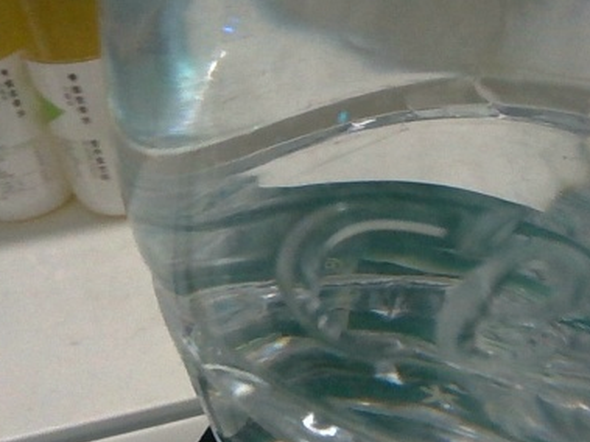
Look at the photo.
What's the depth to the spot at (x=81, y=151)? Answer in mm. around 362 mm
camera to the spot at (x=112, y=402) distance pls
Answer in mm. around 281 mm
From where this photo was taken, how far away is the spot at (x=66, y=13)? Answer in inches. around 12.6 in
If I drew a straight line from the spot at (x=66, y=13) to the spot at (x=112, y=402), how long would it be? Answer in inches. around 7.6 in
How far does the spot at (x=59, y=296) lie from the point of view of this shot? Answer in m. around 0.347 m
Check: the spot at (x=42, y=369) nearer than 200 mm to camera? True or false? false
